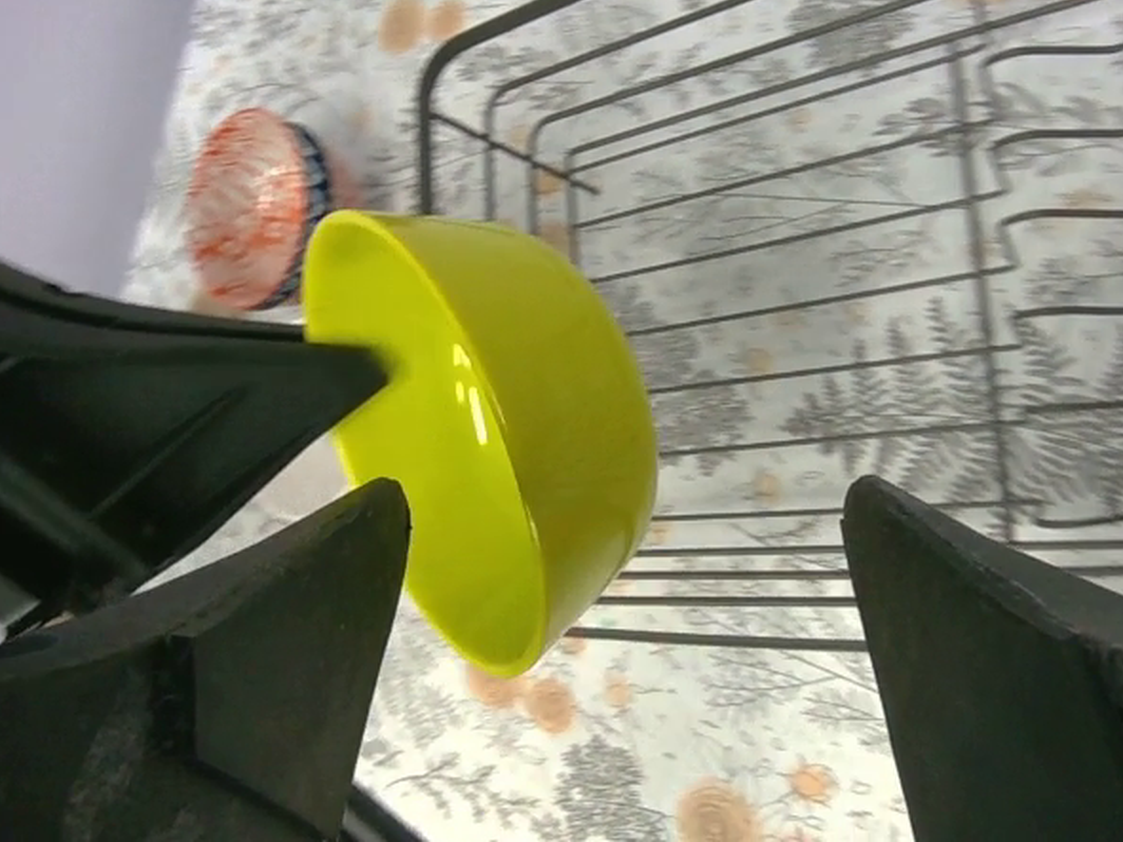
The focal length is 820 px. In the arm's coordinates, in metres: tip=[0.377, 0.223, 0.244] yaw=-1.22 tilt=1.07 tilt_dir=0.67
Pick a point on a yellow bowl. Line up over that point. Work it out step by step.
Yellow bowl: pixel (506, 428)
Where the gripper would land: (905, 491)
Offset right in the picture ≈ -0.018 m
Offset up in the picture ≈ 0.012 m
Picture right, in the arm's axes = (cos(yaw), sin(yaw)) = (cos(-1.22), sin(-1.22)) = (0.344, -0.939)
Picture up, in the arm's axes = (-sin(yaw), cos(yaw)) = (0.939, 0.344)
Move = offset right · picture right + offset up · picture up = -0.018 · (0.344, -0.939) + 0.012 · (0.939, 0.344) = (0.005, 0.021) m
Target = tip + move = (0.377, 0.223) + (0.005, 0.021) = (0.382, 0.244) m
Length of the move = √(0.005² + 0.021²) = 0.022 m
Already lined up (within 0.02 m)? 0.022 ≥ 0.02, so no
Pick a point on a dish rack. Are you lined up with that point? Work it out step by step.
Dish rack: pixel (975, 194)
Where the gripper would land: (905, 491)
Offset right in the picture ≈ 0.034 m
Offset up in the picture ≈ 0.126 m
Picture right, in the arm's axes = (cos(yaw), sin(yaw)) = (cos(-1.22), sin(-1.22)) = (0.344, -0.939)
Picture up, in the arm's axes = (-sin(yaw), cos(yaw)) = (0.939, 0.344)
Move = offset right · picture right + offset up · picture up = 0.034 · (0.344, -0.939) + 0.126 · (0.939, 0.344) = (0.130, 0.011) m
Target = tip + move = (0.377, 0.223) + (0.130, 0.011) = (0.507, 0.234) m
Length of the move = √(0.130² + 0.011²) = 0.130 m
Lined up (within 0.02 m)? 0.130 ≥ 0.02, so no
